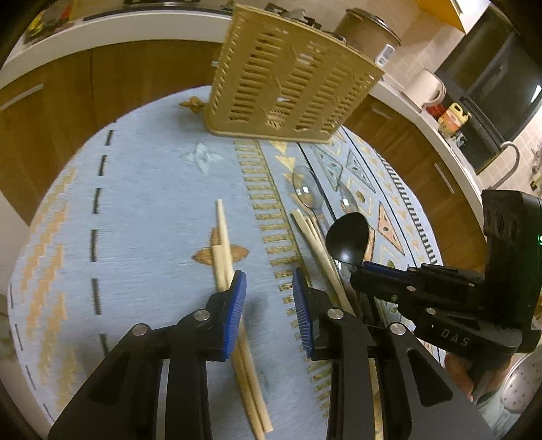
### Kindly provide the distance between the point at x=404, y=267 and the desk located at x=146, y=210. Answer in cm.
~30 cm

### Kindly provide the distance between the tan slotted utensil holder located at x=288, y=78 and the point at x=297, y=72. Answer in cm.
~1 cm

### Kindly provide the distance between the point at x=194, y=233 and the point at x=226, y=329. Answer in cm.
~10 cm

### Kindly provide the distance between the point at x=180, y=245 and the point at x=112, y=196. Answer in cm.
~8 cm

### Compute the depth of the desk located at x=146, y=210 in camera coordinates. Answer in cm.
I'd say 15 cm.

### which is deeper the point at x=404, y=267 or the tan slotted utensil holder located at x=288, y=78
The point at x=404, y=267 is more distant.

